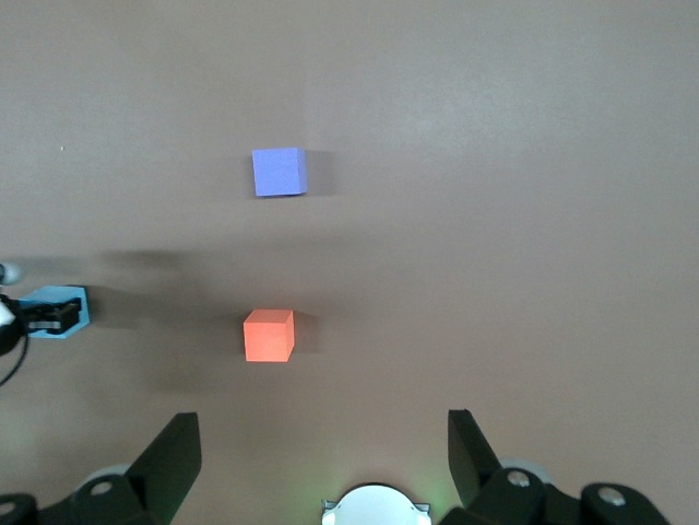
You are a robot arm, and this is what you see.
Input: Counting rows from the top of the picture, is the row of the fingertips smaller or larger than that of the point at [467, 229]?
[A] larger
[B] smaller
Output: A
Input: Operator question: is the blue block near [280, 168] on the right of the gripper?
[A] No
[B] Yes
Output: A
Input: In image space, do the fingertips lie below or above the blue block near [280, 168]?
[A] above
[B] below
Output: B
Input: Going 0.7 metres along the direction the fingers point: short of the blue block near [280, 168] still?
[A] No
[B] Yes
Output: A
